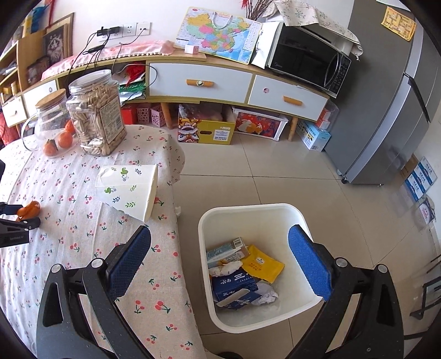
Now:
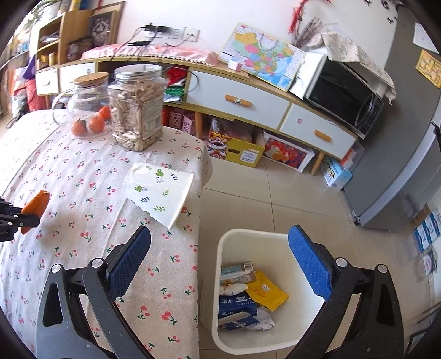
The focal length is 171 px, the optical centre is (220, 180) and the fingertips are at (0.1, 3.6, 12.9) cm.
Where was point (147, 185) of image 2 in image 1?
[115, 185]
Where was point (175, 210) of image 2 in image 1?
[145, 203]
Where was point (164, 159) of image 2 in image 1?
[131, 156]
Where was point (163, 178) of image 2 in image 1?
[127, 175]
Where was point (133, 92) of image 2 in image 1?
[89, 102]
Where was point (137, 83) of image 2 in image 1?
[92, 91]
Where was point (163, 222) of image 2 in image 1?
[137, 217]
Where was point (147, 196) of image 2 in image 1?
[117, 195]
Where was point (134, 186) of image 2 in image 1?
[104, 190]
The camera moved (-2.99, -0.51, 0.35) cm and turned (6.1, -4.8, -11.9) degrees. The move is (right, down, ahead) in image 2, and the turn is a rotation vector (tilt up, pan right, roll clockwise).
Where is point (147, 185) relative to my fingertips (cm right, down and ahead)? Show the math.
Match in image 1: (115, 185)
Lens distortion: too large to triangulate
Depth ≈ 19.5 cm
Right of the camera ≈ -8.9 cm
Down from the camera ≈ 0.6 cm
Offset = (right, down, depth) - fingertips = (-8.9, 0.6, 19.5) - (0.1, 3.6, 12.9) = (-9.0, -3.0, 6.6) cm
Between the fingers? no
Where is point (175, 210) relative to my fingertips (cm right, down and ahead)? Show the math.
Match in image 1: (145, 203)
Lens distortion: too large to triangulate
Depth ≈ 19.7 cm
Right of the camera ≈ -5.4 cm
Down from the camera ≈ 3.6 cm
Offset = (right, down, depth) - fingertips = (-5.4, 3.6, 19.7) - (0.1, 3.6, 12.9) = (-5.5, 0.0, 6.8) cm
Between the fingers? no
